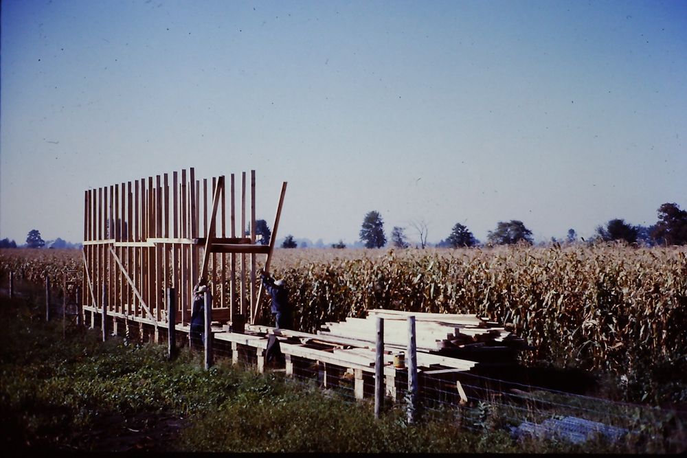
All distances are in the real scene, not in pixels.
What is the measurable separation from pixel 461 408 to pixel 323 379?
8.96 feet

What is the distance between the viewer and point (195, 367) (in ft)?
36.2

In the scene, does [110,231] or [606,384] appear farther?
[110,231]

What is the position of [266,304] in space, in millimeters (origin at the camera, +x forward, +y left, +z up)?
(16141, 2175, -2146)

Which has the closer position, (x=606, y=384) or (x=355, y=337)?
(x=606, y=384)

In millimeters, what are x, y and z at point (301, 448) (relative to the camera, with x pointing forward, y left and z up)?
(6883, 512, -2662)

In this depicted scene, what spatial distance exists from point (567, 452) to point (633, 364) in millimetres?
4242

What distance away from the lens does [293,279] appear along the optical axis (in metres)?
16.6

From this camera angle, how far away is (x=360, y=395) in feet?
29.7

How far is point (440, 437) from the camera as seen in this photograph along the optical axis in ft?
23.2

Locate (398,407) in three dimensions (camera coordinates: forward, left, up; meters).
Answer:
(8.05, -0.78, -2.53)

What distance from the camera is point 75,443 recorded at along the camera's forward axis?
7098 millimetres

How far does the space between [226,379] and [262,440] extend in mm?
3014

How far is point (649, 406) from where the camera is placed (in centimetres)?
793

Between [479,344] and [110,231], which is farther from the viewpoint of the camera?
[110,231]

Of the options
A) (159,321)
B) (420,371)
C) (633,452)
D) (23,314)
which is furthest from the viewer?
(159,321)

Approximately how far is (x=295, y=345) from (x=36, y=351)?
5.03m

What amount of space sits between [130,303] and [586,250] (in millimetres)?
12558

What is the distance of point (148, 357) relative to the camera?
12.0 meters

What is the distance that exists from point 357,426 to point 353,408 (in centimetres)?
86

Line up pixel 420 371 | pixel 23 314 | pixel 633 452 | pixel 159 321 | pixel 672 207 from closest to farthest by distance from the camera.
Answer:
pixel 633 452 < pixel 420 371 < pixel 23 314 < pixel 159 321 < pixel 672 207

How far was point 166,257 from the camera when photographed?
1432 centimetres

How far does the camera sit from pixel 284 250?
30594 millimetres
